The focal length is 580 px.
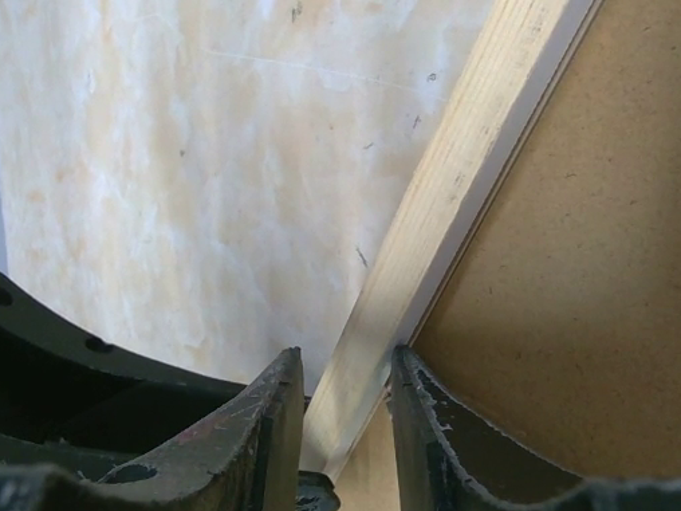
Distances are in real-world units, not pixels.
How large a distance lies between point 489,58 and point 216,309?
0.17 meters

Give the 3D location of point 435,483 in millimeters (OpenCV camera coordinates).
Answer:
(12, 29, 72)

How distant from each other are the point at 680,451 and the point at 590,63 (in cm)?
7.8

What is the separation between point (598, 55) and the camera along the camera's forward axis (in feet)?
0.37

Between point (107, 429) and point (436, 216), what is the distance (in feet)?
0.41

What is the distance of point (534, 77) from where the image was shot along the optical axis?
11.6cm

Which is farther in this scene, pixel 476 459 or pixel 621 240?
pixel 621 240

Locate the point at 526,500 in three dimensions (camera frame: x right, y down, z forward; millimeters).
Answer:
(20, 27, 61)

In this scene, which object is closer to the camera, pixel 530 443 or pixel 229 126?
pixel 530 443

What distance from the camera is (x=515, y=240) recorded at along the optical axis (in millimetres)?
132

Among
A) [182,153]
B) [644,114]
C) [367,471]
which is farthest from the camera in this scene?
[182,153]

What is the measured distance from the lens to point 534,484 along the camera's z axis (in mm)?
67

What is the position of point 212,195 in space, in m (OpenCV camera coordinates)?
(-0.054, -0.025, 0.248)

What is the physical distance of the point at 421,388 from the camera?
0.365 ft

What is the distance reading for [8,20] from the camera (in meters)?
0.52

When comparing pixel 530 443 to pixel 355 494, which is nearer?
pixel 530 443

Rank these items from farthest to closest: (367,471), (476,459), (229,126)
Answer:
(229,126) > (367,471) > (476,459)

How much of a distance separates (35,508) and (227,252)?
214 millimetres

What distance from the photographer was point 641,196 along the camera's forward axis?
10.9cm

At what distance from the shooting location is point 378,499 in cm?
17.8

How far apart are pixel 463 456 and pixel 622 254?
0.06 metres

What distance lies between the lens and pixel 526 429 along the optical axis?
0.13 meters

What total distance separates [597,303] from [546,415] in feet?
0.10
